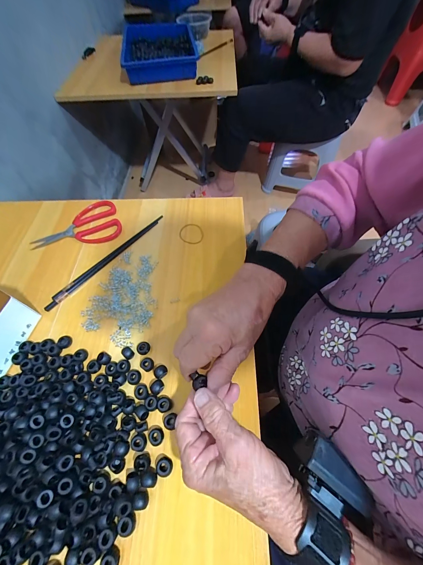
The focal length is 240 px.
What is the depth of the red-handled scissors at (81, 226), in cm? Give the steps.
Edges: (32, 248), (115, 206)
Real size parallel to the image plane: about 17.8 cm
Apparent size = sqrt((115 - 32)^2 + (248 - 206)^2) = 93 px
Distance from the camera = focal length * real size / apparent size = 240 * 17.8 / 93 = 45.9 cm
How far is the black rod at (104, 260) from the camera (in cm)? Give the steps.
Edges: (44, 309), (162, 217)
Real size parallel to the image plane: about 26.4 cm
Apparent size = sqrt((162 - 44)^2 + (309 - 217)^2) = 150 px
Distance from the camera = focal length * real size / apparent size = 240 * 26.4 / 150 = 42.2 cm
